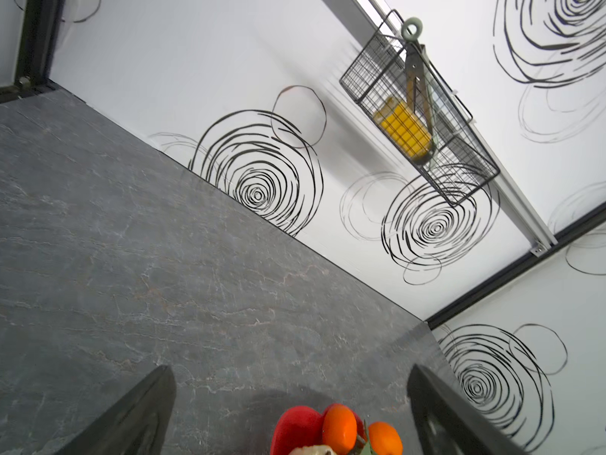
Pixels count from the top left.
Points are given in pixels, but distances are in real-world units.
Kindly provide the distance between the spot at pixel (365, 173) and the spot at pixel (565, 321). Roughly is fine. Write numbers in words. twenty-five inches
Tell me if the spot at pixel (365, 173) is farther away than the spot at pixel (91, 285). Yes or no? yes
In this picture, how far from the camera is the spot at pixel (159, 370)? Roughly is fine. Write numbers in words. three inches
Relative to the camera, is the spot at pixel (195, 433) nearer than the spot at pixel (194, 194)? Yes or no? yes
